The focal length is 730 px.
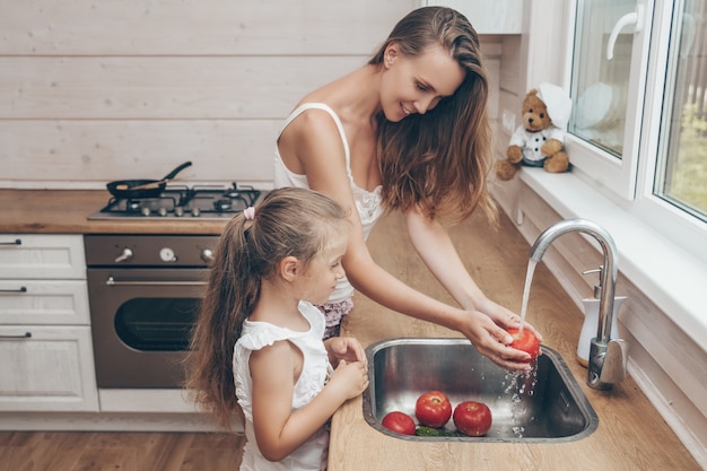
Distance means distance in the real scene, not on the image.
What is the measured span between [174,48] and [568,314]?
1868 millimetres

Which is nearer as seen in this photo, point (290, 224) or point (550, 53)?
point (290, 224)

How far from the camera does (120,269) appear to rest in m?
2.47

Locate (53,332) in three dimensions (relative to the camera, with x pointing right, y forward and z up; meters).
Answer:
(-1.04, 2.55, -0.34)

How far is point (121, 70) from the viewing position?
281 cm

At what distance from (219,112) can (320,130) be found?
1.54m

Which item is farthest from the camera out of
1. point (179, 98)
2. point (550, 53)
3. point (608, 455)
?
point (179, 98)

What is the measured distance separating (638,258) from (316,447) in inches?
26.2

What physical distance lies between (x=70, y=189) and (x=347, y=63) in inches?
47.2

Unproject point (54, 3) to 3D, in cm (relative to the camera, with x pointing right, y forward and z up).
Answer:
(-112, 274, 86)

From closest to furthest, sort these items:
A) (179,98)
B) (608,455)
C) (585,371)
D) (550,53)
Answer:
(608,455) → (585,371) → (550,53) → (179,98)

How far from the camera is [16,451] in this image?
2.59 metres

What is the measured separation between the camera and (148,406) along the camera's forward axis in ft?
8.61

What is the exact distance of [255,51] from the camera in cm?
280

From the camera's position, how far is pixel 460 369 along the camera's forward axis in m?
1.54

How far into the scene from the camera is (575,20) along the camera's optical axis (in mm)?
2135

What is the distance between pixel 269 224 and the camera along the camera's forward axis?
1.20 meters

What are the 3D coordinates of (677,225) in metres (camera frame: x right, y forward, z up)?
(0.62, 1.41, 0.02)

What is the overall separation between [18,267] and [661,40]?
2.09m

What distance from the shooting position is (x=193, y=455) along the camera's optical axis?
255cm

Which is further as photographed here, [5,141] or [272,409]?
[5,141]

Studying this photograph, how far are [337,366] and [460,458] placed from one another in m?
0.43

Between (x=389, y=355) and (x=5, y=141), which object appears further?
(x=5, y=141)
